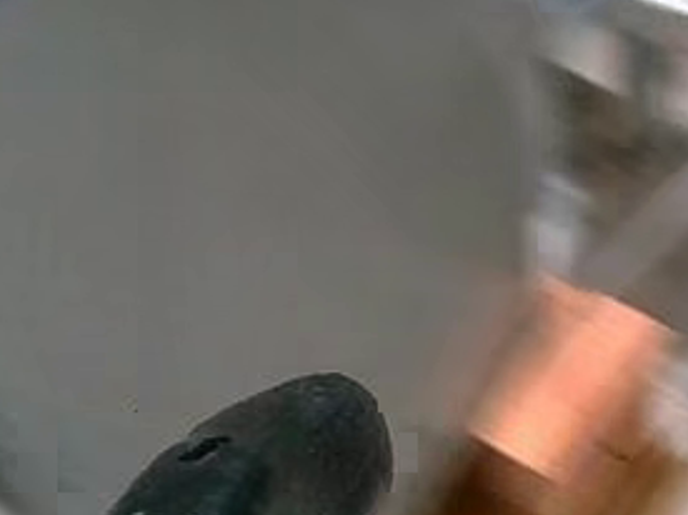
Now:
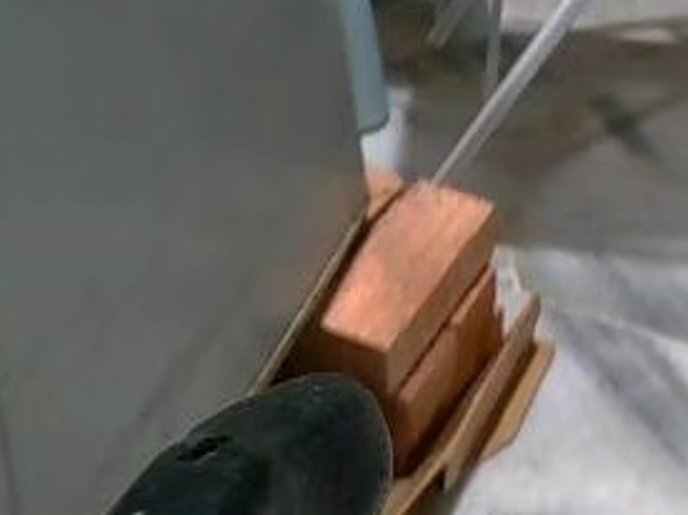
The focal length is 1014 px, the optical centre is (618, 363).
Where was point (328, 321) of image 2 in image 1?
[482, 432]
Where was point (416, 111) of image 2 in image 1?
[591, 213]
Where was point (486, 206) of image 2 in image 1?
[646, 319]
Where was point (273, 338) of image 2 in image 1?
[433, 454]
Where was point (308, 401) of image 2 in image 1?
on the gripper
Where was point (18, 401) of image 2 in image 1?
out of view
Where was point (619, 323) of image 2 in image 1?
out of view
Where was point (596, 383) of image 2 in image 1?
out of view
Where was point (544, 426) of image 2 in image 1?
out of view
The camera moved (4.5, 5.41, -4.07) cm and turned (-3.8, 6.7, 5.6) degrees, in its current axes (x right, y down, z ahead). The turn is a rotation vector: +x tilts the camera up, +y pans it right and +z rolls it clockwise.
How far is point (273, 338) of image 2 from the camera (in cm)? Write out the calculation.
In image 1: (433, 454)
Lens distortion: small
With the camera's turn undone = (433, 454) rotated by (3.8, -6.7, -5.6) degrees = (315, 412)
Parallax in y = 412 - 338 = 74 px
Pixels from centre = 412 - 363 = 49 px
Depth = (focal length * move down - pixels from centre * move ahead) / parallax = (1014 * 5.41 - 49 * (-4.07)) / 74 = (5485.74 - (-199.43)) / 74 = 5685.17 / 74 = 76.8 cm
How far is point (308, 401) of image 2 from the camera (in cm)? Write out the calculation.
In image 1: it moves with the camera, so can't triangulate
Estimated depth ~ 9.3 cm
